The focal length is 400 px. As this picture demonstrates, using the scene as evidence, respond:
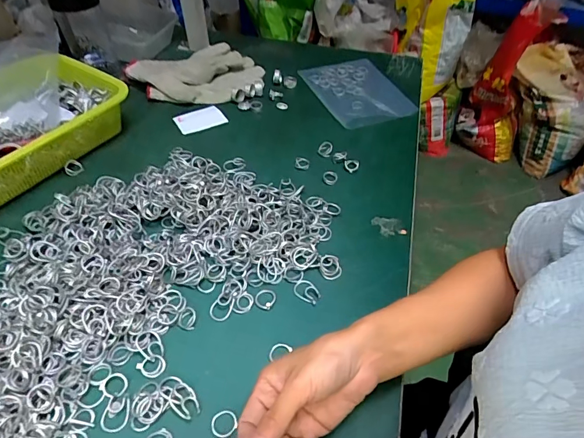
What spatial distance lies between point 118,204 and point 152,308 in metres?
0.156

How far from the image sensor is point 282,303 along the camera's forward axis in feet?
1.452

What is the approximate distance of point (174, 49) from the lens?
2.864 feet

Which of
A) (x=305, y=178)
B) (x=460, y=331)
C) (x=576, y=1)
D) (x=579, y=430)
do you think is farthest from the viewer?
(x=576, y=1)

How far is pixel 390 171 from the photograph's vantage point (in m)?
0.590

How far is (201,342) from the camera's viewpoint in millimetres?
419

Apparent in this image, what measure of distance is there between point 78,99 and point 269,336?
44.9 centimetres

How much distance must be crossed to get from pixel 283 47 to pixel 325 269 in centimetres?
59.3

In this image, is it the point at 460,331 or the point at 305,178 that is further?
the point at 305,178

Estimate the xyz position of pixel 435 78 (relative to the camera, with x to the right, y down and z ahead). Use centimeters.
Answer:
(56.3, -55.2, 153.6)

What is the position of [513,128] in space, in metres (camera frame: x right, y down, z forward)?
(0.953, -0.390, 1.654)

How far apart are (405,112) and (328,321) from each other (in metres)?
0.413

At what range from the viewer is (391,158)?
24.02 inches

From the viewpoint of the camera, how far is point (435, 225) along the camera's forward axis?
1477 millimetres

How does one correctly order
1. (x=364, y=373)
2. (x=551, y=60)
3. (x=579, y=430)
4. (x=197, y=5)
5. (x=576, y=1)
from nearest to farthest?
(x=579, y=430), (x=364, y=373), (x=197, y=5), (x=576, y=1), (x=551, y=60)

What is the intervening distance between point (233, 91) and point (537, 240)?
1.787 ft

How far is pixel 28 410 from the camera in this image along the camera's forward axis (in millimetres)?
366

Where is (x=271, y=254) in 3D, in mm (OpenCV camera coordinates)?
(-23, 41, 469)

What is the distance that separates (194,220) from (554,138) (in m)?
1.651

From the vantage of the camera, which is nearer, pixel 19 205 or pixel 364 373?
pixel 364 373

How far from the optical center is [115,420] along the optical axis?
1.216 ft

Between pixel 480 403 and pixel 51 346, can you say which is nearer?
pixel 480 403

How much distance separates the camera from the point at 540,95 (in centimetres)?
152.5
